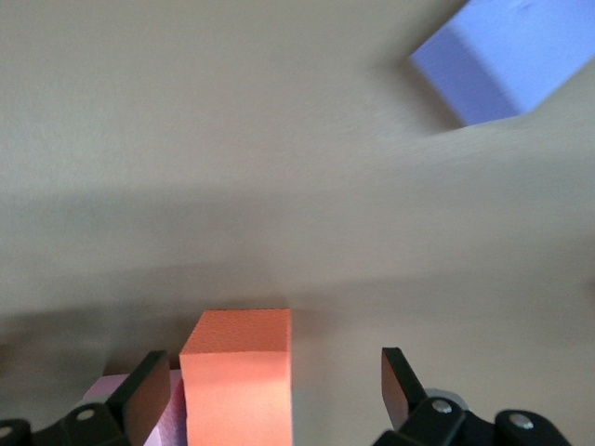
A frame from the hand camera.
Q: Could you estimate how far the orange foam cube @ (239, 381) is from the camera (inches)? No need to be exact. Return JSON.
A: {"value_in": 8}
Q: Could you estimate how far the surface at (392, 316) is from the camera (inches)? No need to be exact. Return JSON.
A: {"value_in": 10}
Q: Could you estimate how far the surface at (463, 309) is from the camera (inches)? No need to be exact. Return JSON.
A: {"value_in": 10}
Q: Could you estimate how far the surface at (311, 173) is from the camera (inches)? No need to be exact. Return JSON.
A: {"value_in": 9}
Q: Could you estimate how far the surface at (267, 45) is from the camera (inches)? No need to be exact. Return JSON.
A: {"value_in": 9}
Q: Could you estimate how far the surface at (288, 136) is from the camera (inches)? No need to be exact. Return JSON.
A: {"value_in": 9}
Q: Give the depth of the surface at (55, 286) relative to the camera. (Unit: inches) No need to be exact. Return JSON.
A: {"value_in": 10}
Q: Depth estimate for the surface at (541, 314), please. (Unit: inches) No need to be exact. Return JSON.
A: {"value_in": 10}
